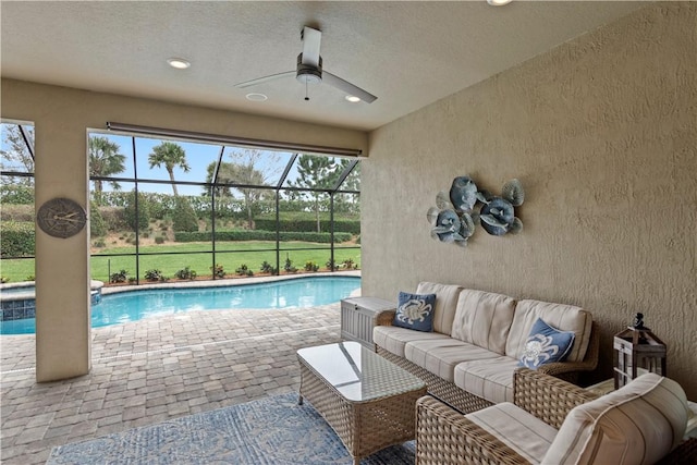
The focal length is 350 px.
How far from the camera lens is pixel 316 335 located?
5129mm

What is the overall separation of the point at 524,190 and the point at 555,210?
0.35 meters

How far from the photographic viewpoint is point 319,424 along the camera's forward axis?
2.76m

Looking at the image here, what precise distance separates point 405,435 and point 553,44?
129 inches

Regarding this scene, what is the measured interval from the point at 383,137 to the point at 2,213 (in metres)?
9.27

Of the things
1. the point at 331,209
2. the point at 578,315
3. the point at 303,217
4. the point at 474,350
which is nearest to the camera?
the point at 578,315

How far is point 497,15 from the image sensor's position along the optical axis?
8.18ft

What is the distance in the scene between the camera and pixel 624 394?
1.23 m

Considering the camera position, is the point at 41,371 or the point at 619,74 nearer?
the point at 619,74

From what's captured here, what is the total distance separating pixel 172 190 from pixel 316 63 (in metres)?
9.28

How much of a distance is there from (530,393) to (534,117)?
239cm

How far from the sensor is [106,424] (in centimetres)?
280

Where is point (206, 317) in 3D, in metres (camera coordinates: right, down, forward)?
(-2.54, 1.52, 6.24)

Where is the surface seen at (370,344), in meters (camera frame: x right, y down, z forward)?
(0.28, 1.39, 4.33)

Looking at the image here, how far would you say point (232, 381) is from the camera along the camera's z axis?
141 inches

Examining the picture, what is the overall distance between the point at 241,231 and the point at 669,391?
36.6ft

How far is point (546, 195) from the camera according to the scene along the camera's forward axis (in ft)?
10.2

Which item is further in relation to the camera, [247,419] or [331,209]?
[331,209]

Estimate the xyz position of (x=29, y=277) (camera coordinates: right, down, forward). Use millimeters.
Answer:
(-8129, 1139, 8922)

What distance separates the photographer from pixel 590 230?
2789 mm

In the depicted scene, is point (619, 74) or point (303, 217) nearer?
point (619, 74)

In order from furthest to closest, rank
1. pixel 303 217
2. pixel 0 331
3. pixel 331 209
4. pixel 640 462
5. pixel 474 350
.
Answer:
pixel 303 217 → pixel 331 209 → pixel 0 331 → pixel 474 350 → pixel 640 462

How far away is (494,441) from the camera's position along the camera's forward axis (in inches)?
57.7
